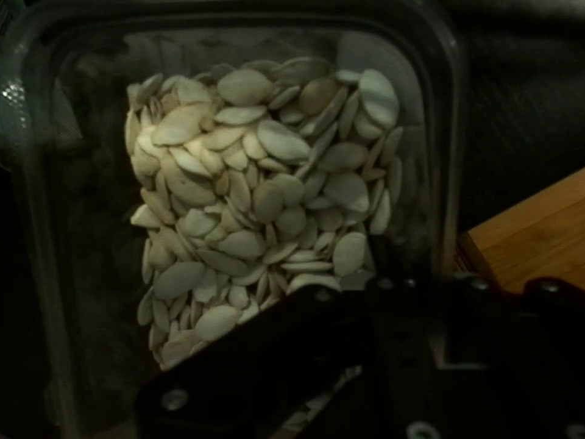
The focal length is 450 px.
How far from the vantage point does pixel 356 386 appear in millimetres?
91

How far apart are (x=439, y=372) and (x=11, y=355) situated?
0.35 m

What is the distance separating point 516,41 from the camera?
0.644 feet

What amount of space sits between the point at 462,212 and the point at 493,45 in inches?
3.12

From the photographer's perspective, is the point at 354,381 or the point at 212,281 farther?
the point at 212,281

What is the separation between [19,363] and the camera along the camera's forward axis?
334mm

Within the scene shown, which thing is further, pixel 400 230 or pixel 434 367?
pixel 400 230

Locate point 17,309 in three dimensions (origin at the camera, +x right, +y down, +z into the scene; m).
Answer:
(-0.192, 0.063, 0.320)

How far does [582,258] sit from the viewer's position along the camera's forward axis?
0.92m

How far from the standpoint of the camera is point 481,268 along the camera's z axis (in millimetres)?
991

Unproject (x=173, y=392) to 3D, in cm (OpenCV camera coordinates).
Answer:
(-2.3, 3.3, 8.7)

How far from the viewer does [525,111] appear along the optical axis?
0.20 meters

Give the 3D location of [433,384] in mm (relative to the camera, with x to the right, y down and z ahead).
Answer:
(26, 31, 82)

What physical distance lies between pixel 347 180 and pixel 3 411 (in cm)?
34.4

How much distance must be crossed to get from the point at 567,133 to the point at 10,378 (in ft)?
1.30

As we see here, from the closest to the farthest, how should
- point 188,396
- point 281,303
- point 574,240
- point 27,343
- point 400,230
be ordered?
1. point 188,396
2. point 281,303
3. point 400,230
4. point 27,343
5. point 574,240

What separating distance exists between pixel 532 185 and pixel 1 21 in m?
0.28

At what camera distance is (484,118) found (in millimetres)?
209

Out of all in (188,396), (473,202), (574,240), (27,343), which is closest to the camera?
(188,396)

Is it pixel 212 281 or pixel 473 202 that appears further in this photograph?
pixel 473 202

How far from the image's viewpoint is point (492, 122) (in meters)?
0.21

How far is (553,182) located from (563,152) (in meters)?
0.01

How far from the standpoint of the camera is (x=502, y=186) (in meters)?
0.21
